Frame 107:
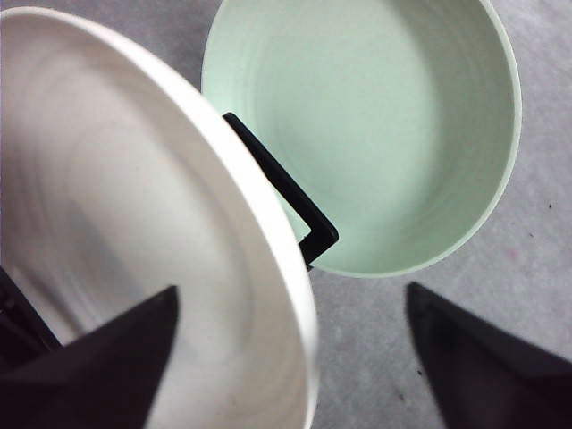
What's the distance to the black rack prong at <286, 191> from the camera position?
It's about 253 mm away.
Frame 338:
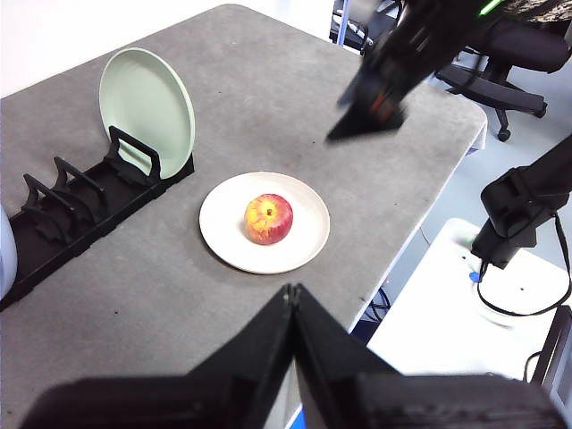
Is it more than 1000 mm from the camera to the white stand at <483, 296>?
nope
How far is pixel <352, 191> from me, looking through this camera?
The camera is 715 mm from pixel <352, 191>.
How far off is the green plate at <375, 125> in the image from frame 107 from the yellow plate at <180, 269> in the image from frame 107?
About 146 mm.
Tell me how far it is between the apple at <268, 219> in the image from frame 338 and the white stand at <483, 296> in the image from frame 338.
Looks like 333 mm.
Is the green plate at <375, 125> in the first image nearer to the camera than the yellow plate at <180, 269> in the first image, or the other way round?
The yellow plate.
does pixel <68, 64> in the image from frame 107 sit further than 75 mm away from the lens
yep
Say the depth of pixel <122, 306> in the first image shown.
Somewhere near 191 mm.
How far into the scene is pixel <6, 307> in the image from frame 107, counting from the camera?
Depth: 202 mm.
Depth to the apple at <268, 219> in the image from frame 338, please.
583 mm, roughly.
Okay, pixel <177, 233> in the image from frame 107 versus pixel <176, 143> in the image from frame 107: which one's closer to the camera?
Pixel <176, 143> in the image from frame 107 is the nearer one.
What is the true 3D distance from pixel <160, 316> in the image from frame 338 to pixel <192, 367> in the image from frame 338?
About 82 mm, straight-line.
